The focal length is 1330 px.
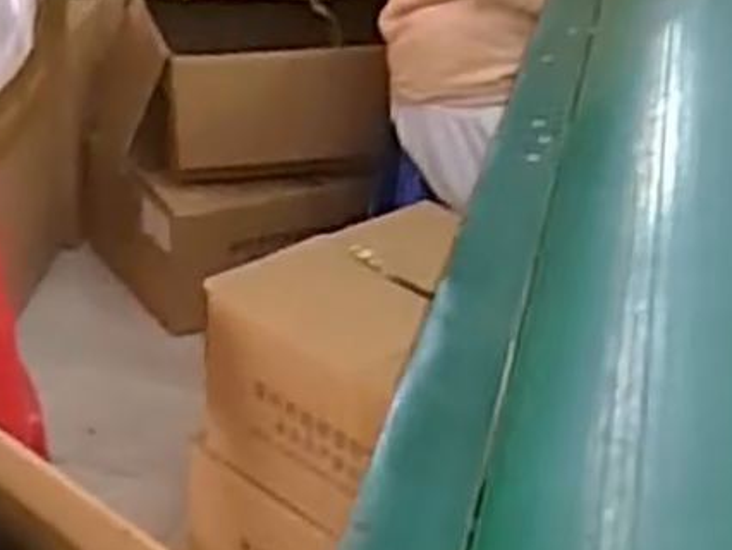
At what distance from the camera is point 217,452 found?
1.470 meters

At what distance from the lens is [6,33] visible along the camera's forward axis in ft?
5.476

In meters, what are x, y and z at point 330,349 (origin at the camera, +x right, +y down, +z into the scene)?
(-0.035, 0.075, 1.325)

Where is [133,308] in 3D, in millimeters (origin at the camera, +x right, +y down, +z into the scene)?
(-377, 55, 2147)

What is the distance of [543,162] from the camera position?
938 millimetres

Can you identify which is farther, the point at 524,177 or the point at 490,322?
the point at 524,177

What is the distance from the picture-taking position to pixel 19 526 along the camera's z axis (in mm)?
833

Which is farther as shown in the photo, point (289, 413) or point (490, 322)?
point (289, 413)

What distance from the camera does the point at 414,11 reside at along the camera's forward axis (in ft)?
5.698

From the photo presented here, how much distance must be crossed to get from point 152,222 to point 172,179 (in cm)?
17.8

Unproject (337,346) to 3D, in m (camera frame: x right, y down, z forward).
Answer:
(-0.029, 0.072, 1.326)

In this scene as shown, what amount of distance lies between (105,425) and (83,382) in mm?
84

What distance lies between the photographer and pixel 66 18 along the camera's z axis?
7.247 ft

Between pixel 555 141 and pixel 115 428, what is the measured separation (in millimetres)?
1112

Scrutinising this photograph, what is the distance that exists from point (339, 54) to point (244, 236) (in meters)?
0.337

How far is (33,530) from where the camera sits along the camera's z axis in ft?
2.732

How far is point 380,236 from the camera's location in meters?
1.559

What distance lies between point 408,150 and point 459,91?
0.463ft

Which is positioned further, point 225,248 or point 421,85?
point 225,248

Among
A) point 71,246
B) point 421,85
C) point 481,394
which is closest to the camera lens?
point 481,394

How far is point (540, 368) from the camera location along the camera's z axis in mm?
733

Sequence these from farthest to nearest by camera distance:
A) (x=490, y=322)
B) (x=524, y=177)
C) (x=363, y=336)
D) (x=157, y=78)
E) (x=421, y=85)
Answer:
(x=157, y=78) → (x=421, y=85) → (x=363, y=336) → (x=524, y=177) → (x=490, y=322)

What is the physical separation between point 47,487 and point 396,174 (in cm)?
115.8
